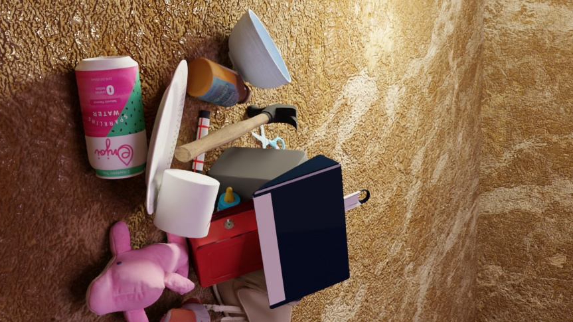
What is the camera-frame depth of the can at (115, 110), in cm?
88.6
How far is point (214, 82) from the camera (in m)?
1.069
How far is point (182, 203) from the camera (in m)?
0.962
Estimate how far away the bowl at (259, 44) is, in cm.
114.1
